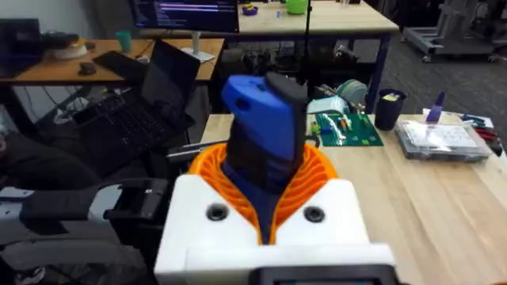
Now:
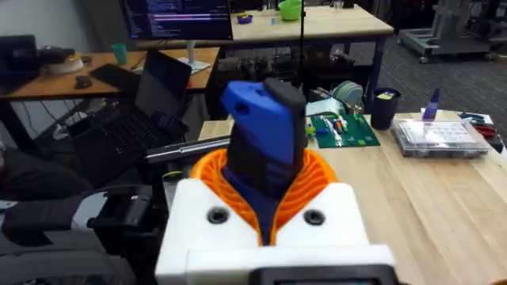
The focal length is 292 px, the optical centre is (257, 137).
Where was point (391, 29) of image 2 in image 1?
[396, 27]
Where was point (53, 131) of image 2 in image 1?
[54, 116]
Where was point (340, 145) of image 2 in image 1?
[344, 144]
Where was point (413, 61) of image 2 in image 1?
[416, 60]
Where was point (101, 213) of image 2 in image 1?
[117, 205]
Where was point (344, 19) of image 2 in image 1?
[349, 15]
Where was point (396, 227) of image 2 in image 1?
[397, 227]
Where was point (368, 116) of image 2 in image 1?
[372, 116]
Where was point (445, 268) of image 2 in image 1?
[443, 269]
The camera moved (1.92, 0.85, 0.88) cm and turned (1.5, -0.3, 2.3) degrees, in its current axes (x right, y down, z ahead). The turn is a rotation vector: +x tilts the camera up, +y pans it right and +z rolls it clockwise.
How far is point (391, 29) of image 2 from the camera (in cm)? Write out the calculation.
Same point in image 1: (396, 27)
Lens distortion: small
Without the rotation = (396, 27) rotated by (-1.5, 0.3, -2.3) degrees = (392, 30)
Disparity in x = 392 - 391 = 1 px, too small to triangulate
Depth by eye ≈ 233.2 cm
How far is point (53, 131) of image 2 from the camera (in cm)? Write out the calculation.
Same point in image 1: (54, 116)
Lens distortion: small
Without the rotation = (54, 116) rotated by (-1.5, 0.3, -2.3) degrees = (56, 132)
Disparity in x = 56 - 53 = 3 px, too small to triangulate
Depth by eye ≈ 268.8 cm
